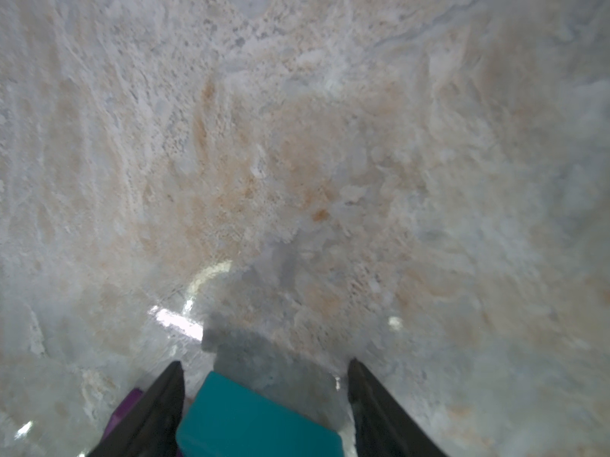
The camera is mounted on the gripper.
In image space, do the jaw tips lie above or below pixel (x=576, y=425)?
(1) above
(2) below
(1)
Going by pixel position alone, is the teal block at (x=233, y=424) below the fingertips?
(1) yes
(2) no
(1)
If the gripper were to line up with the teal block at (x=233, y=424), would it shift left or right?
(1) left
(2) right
(1)
